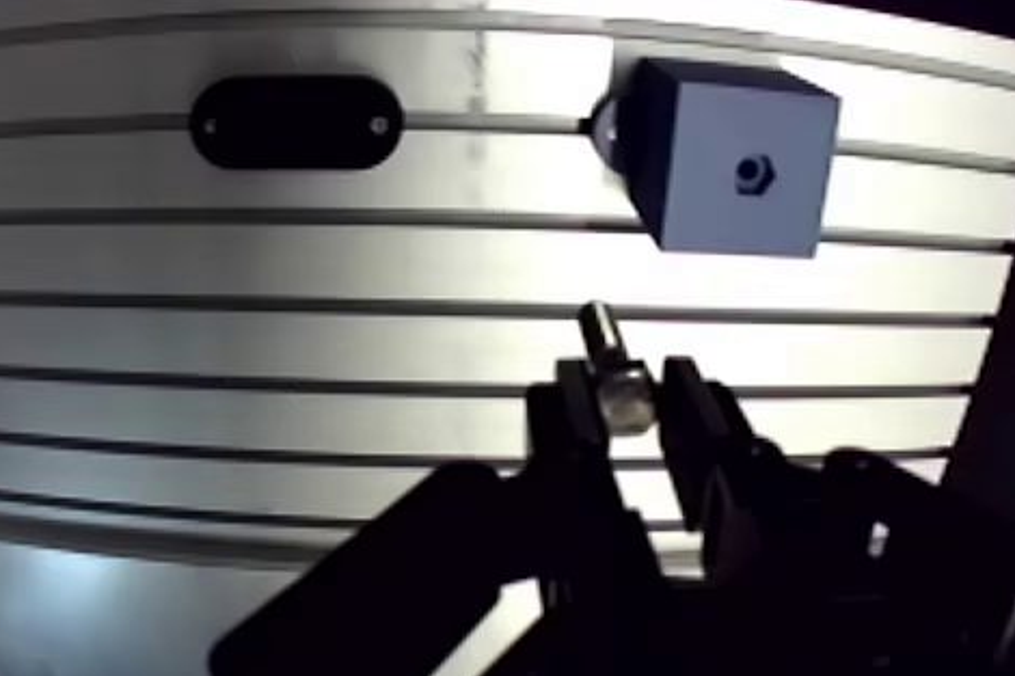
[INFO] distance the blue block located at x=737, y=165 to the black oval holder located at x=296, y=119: 20 centimeters
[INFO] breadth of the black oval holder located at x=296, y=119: 5 centimeters
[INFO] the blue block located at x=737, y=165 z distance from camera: 33 centimeters
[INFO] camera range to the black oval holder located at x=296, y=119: 37 centimeters
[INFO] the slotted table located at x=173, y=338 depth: 44 centimeters
